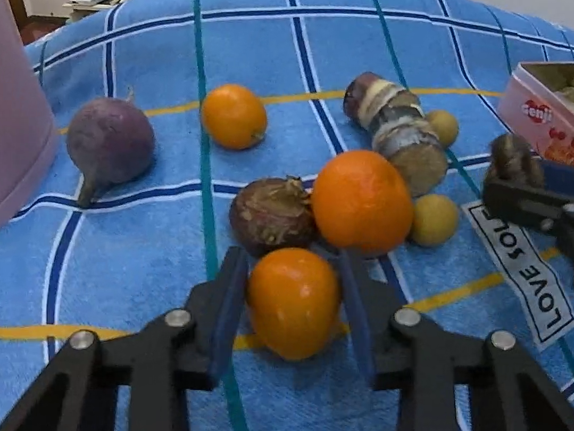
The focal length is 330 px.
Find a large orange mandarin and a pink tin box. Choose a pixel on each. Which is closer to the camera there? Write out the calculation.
Large orange mandarin: at (361, 203), depth ≈ 12.5 cm
Pink tin box: at (562, 119), depth ≈ 17.8 cm
Compare the depths: 12.5 < 17.8
Answer: large orange mandarin
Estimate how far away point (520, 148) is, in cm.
13.1
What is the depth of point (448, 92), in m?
0.251
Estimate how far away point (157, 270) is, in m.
0.131
